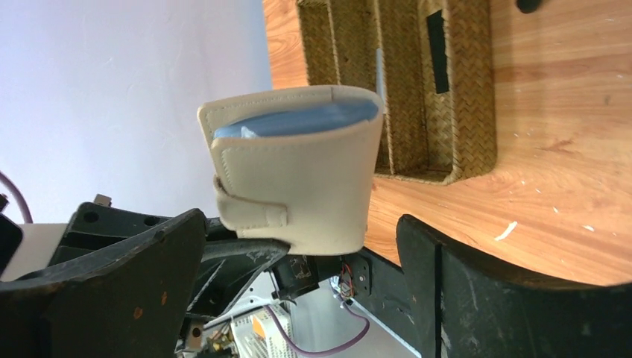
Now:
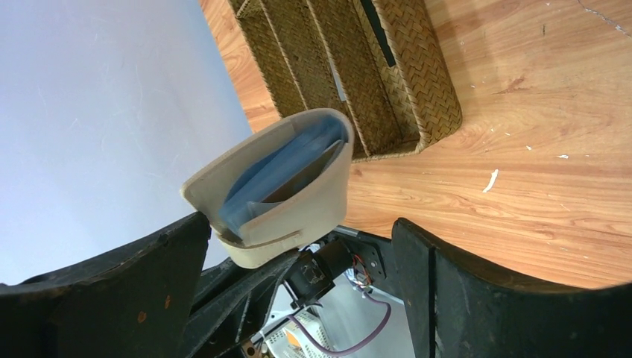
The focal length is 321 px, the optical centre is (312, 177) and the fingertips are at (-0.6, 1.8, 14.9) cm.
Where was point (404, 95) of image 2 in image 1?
[443, 125]
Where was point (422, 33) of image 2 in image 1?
[482, 70]
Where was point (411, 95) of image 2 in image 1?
[455, 127]
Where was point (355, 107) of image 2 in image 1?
[392, 123]
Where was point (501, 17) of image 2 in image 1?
[567, 76]
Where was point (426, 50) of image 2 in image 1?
[481, 87]
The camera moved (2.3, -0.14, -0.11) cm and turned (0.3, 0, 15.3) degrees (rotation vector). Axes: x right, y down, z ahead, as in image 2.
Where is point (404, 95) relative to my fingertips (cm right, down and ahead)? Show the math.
In image 1: (443, 125)
Lens distortion: small
Corrected for the turn = (443, 125) rotated by (-0.3, 0, -15.3) degrees = (425, 94)
Shift in x = 425 - 404 = 21 px
Pixels from centre = 425 - 312 = 113 px
Depth = (focal length · move right - pixels from centre · move ahead) / shift = (321 · 2.3 - 113 · (-0.11)) / 21 = (738.3 - (-12.43)) / 21 = 750.73 / 21 = 35.7 cm
Right of the camera = (x - centre x) · depth / focal length = (404 - 312) · 35.7 / 321 = 10.2 cm
Down from the camera = (y - centre y) · depth / focal length = (95 - 177) · 35.7 / 321 = -9.1 cm
Offset = (right, down, depth) - fingertips = (10.2, -9.1, 35.7) - (-0.6, 1.8, 14.9) = (10.8, -10.9, 20.8) cm
If I closed now, would that point be between the fingertips? no
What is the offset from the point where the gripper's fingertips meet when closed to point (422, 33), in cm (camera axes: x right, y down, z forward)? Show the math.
In image 1: (482, 70)
Lens distortion: small
Corrected for the turn = (482, 70) rotated by (-0.3, 0, -15.3) degrees = (448, 31)
Shift in x = 448 - 422 = 26 px
Pixels from centre = 448 - 312 = 136 px
Depth = (focal length · move right - pixels from centre · move ahead) / shift = (321 · 2.3 - 136 · (-0.11)) / 26 = (738.3 - (-14.96)) / 26 = 753.26 / 26 = 29.0 cm
Right of the camera = (x - centre x) · depth / focal length = (422 - 312) · 29.0 / 321 = 9.9 cm
Down from the camera = (y - centre y) · depth / focal length = (33 - 177) · 29.0 / 321 = -13.0 cm
Offset = (right, down, depth) - fingertips = (9.9, -13.0, 29.0) - (-0.6, 1.8, 14.9) = (10.5, -14.8, 14.1) cm
If I closed now, would that point be between the fingertips? no
